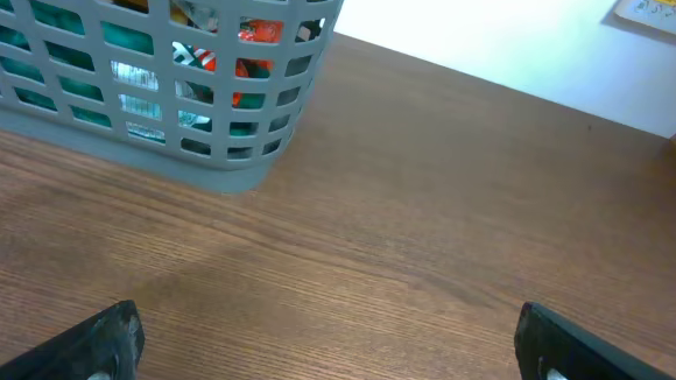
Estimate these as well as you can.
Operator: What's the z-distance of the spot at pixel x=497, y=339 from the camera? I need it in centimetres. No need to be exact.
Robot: That's 27 cm.
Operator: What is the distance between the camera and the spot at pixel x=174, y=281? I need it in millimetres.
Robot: Its depth is about 238 mm.
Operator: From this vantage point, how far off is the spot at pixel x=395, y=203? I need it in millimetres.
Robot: Maybe 345 mm.
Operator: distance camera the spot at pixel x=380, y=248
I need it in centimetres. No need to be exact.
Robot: It's roughly 30 cm from the lens.
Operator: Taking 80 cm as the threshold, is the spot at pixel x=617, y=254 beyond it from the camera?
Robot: no
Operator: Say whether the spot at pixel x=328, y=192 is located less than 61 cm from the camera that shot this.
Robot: yes
